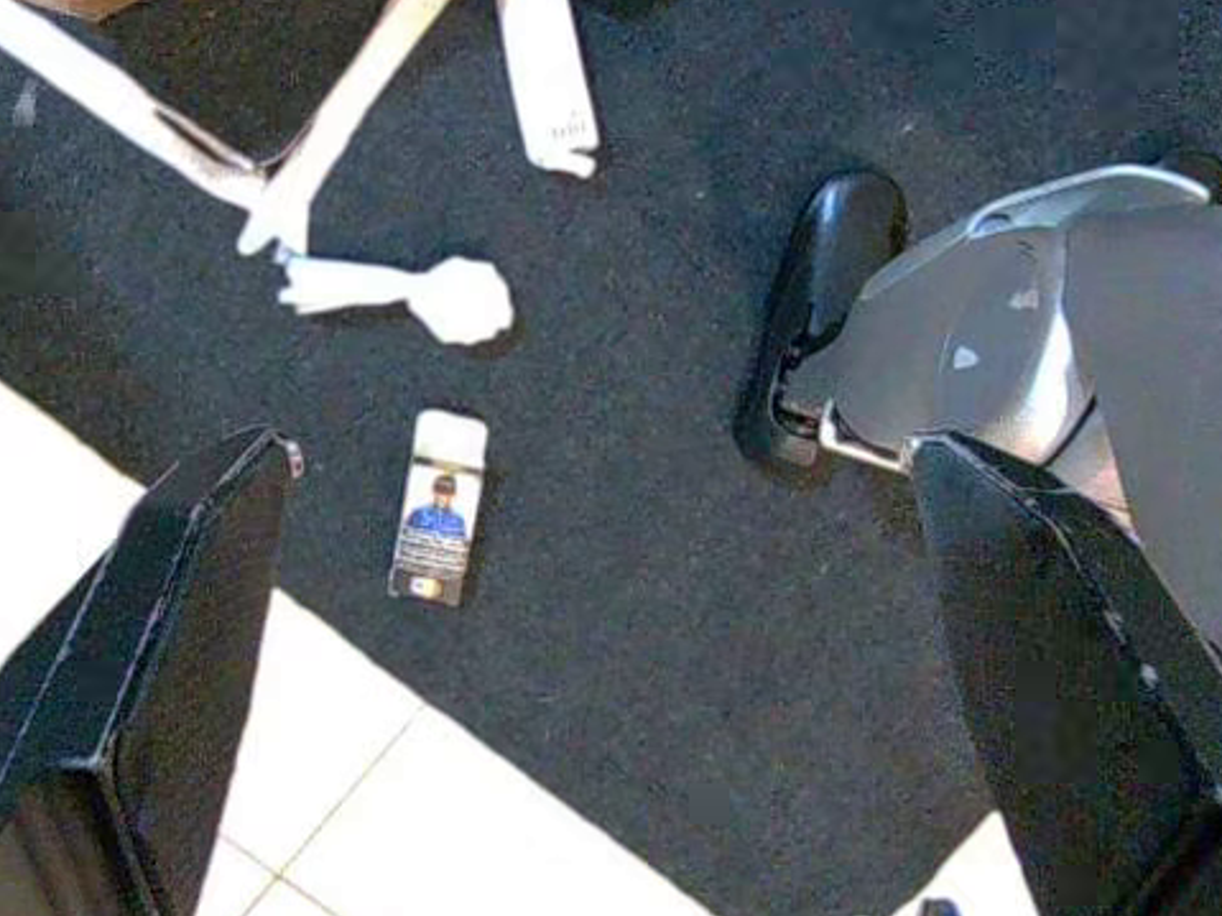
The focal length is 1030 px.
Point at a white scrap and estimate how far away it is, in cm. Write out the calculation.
Pixel: (401, 292)
Edges: (278, 295), (510, 302)
Size in the image = √((510 - 278)² + (302 - 295)²) = 232 px
Physical size ≈ 14.5 cm
Distance from the camera = focal length × physical size / size in the image = 1030 × 14.5 / 232 = 64.4 cm
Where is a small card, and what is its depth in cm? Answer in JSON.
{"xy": [442, 511], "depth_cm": 64.9}
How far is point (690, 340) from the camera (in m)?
0.653
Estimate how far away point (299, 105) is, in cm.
62.9
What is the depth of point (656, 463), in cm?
66.4
